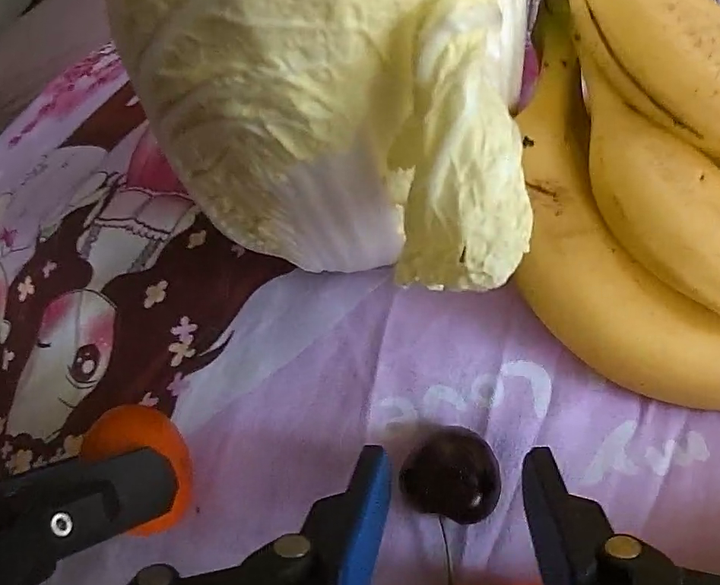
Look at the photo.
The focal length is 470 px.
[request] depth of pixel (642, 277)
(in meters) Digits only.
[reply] 0.113
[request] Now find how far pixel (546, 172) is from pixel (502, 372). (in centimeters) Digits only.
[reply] 6.4
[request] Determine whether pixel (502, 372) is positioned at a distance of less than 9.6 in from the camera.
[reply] Yes
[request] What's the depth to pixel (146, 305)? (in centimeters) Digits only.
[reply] 19.3
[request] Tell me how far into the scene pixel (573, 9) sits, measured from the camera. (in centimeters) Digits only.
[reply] 8.8
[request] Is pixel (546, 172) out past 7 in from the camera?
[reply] No
